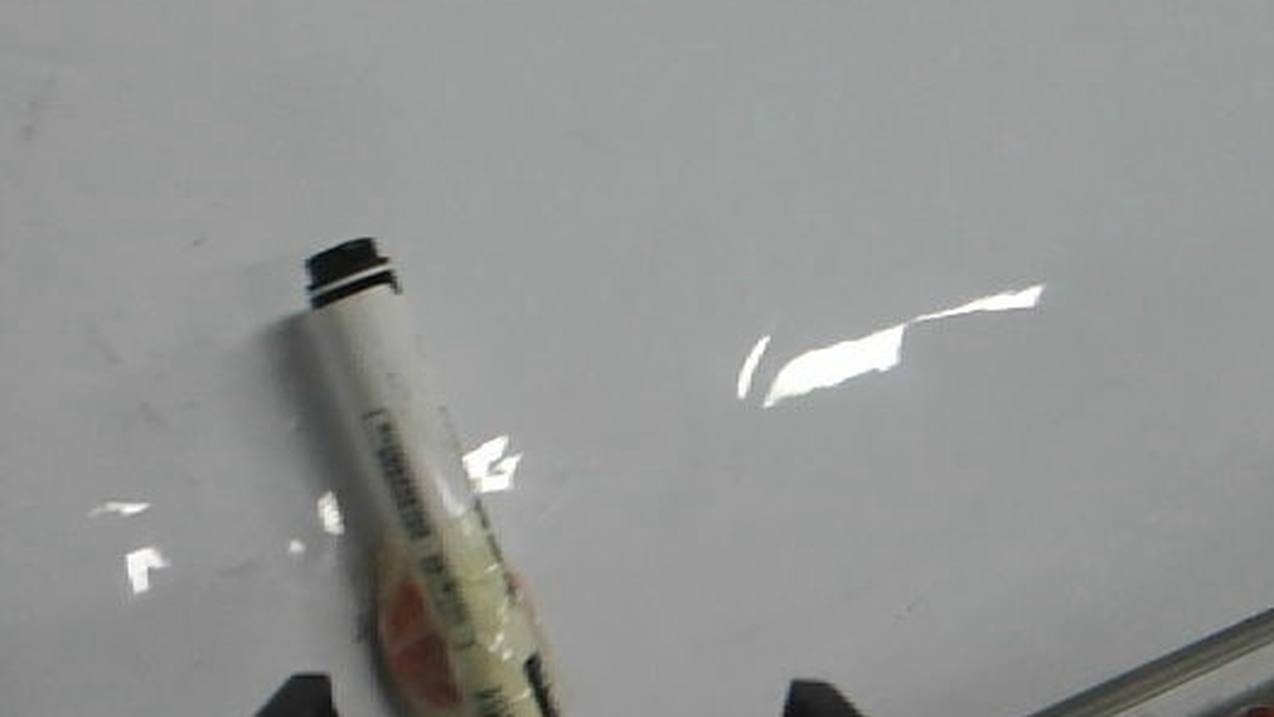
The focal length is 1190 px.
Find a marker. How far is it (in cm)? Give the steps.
Location: (359, 318)
Opposite edges: (435, 618), (513, 587)
Span in the image = √((513 − 435)² + (618 − 587)²) = 84 px
Physical span ≈ 1.5 cm
Depth = focal length × physical span ÷ span in the image = 1190 × 1.5 ÷ 84 = 21.2 cm
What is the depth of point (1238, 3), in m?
0.32
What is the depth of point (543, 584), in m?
0.23
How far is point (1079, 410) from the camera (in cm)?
29.4
